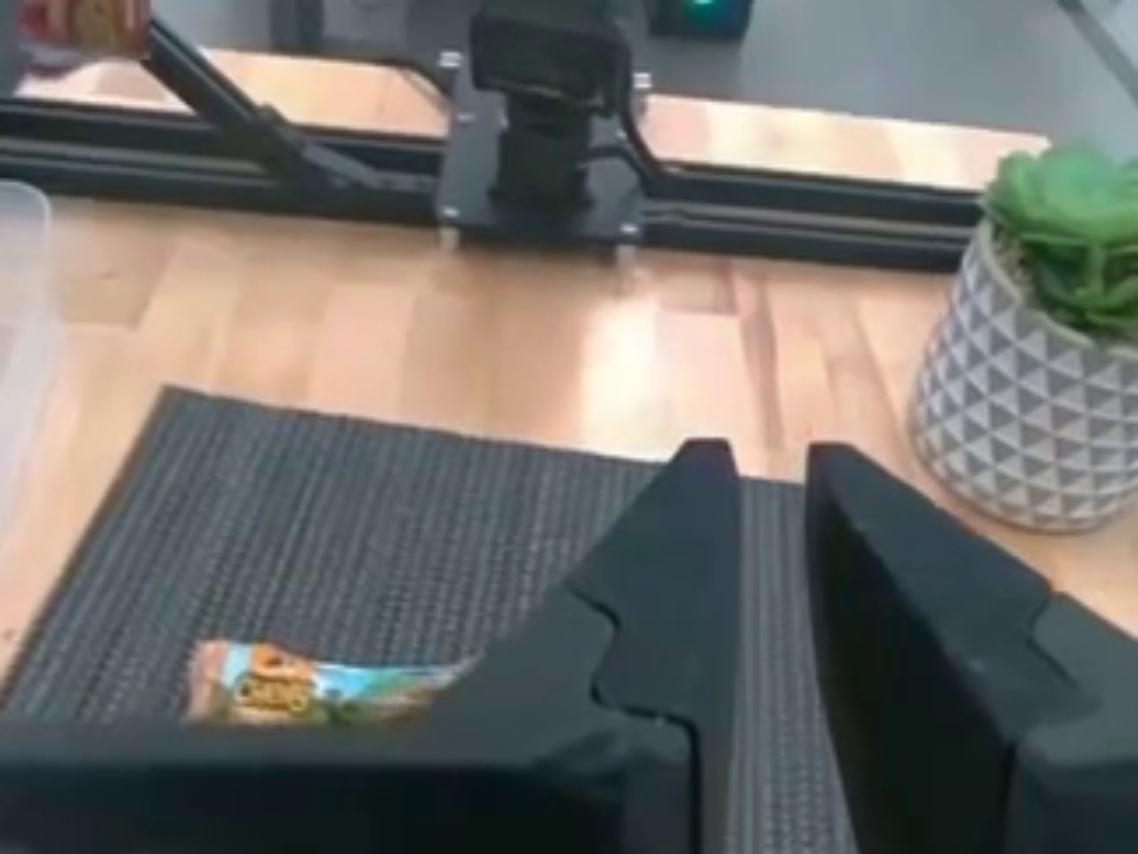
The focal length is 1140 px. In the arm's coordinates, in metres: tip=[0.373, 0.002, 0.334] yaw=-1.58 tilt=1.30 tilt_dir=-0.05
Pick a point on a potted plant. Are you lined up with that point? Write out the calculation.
Potted plant: pixel (1101, 288)
Going straight down, the gripper lands: below the picture
Gap right in the picture ≈ 0.222 m
Gap up in the picture ≈ 0.343 m
Picture right, in the arm's axes = (cos(yaw), sin(yaw)) = (cos(-1.58), sin(-1.58)) = (-0.009, -1.000)
Picture up, in the arm's axes = (-sin(yaw), cos(yaw)) = (1.000, -0.009)
Move = gap right × picture right + gap up × picture up = 0.222 × (-0.009, -1.000) + 0.343 × (1.000, -0.009) = (0.341, -0.225) m
New position = tip + move = (0.373, 0.002) + (0.341, -0.225) = (0.714, -0.223) m
Distance to move = √(0.341² + (-0.225)²) = 0.409 m
Lined up (within 0.02 m)? 0.409 ≥ 0.02, so no
